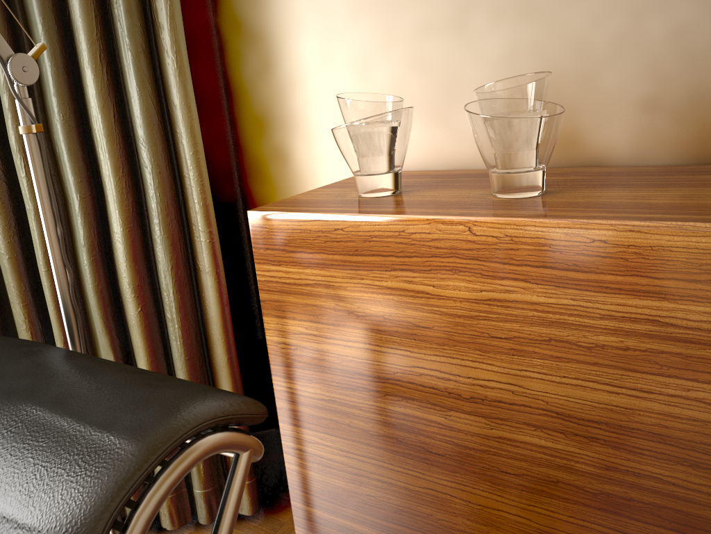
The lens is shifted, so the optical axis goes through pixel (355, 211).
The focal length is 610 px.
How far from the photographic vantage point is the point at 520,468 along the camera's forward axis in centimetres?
93

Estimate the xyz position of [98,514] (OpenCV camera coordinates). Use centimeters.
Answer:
(-22, 26, 54)

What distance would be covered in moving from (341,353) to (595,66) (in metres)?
0.71

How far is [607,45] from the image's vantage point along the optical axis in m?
1.14

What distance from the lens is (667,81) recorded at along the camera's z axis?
1.10 meters

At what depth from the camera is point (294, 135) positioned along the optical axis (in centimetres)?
160

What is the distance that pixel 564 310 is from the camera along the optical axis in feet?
2.75

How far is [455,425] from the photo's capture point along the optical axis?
3.22 ft

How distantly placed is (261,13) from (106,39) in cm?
38

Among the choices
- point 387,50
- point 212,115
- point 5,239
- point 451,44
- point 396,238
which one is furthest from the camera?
point 212,115

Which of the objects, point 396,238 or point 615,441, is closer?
point 615,441

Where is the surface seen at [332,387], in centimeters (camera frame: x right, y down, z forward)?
(-4, 32, 111)

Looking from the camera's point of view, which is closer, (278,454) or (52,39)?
(52,39)

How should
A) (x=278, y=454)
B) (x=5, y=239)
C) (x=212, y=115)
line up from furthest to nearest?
(x=278, y=454), (x=212, y=115), (x=5, y=239)

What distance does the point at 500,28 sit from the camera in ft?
4.06

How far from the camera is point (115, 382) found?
708 mm

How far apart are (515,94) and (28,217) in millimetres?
1185

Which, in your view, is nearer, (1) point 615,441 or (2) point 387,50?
(1) point 615,441

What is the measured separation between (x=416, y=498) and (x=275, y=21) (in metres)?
1.13

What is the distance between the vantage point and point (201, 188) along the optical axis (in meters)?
1.50

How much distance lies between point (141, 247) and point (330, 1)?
0.75 metres

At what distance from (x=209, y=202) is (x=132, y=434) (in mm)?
962

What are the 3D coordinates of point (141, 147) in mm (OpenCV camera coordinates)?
(-512, -153, 1467)
